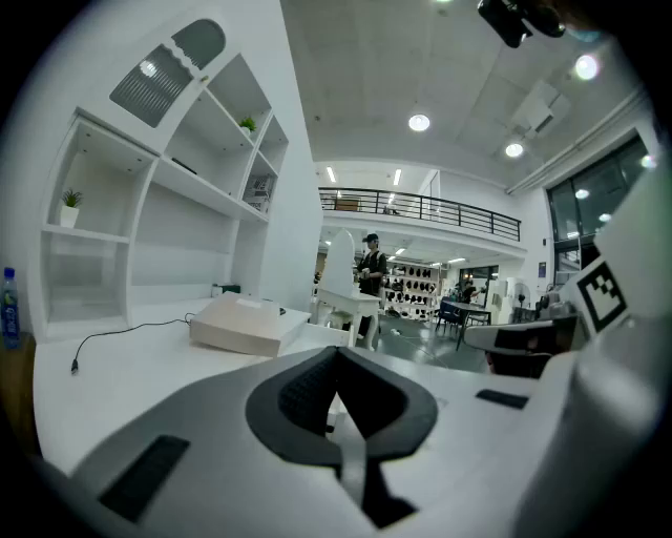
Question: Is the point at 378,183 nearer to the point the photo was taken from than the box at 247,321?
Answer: no

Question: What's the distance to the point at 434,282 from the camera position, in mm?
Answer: That's 4486 millimetres.

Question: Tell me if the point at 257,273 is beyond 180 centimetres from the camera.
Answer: no

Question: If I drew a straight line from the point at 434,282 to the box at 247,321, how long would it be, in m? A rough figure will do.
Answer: I get 5.28 metres.

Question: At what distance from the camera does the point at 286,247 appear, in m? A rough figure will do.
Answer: I'd estimate 1.35 metres.

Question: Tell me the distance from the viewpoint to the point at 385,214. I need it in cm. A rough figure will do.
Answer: 423 centimetres, roughly.

